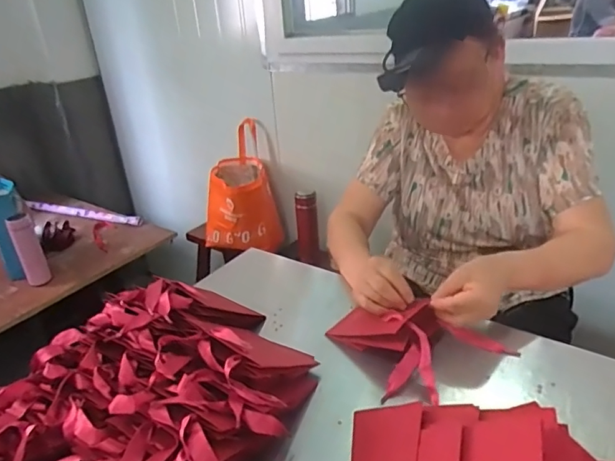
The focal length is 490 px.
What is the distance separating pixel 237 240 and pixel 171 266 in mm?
317

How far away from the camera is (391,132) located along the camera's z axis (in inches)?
40.97

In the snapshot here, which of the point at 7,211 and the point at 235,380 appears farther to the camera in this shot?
the point at 7,211

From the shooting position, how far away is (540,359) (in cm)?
68.2

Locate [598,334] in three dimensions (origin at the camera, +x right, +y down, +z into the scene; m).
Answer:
(0.741, 0.267, 1.284)

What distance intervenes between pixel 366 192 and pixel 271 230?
628mm

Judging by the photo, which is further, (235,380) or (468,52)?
(468,52)

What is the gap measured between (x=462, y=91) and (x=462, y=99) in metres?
0.02

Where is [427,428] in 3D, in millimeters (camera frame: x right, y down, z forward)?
(125, 208, 520)

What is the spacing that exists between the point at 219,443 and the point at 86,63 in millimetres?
2188

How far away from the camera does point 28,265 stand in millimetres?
1445

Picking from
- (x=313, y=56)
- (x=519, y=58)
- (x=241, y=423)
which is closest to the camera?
(x=241, y=423)

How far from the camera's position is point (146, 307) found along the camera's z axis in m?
0.68

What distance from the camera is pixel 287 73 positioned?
5.041ft

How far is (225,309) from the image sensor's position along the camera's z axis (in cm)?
73.6

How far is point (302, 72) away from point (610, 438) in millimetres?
1248

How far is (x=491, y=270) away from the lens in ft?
2.32

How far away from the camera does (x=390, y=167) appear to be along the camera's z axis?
1.04m

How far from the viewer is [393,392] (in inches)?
25.25

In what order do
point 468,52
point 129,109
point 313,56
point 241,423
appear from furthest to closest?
point 129,109
point 313,56
point 468,52
point 241,423

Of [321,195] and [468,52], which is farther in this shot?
[321,195]

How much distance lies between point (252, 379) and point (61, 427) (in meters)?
0.23

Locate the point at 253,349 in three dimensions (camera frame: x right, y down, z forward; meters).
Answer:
(-0.070, 0.154, 0.628)
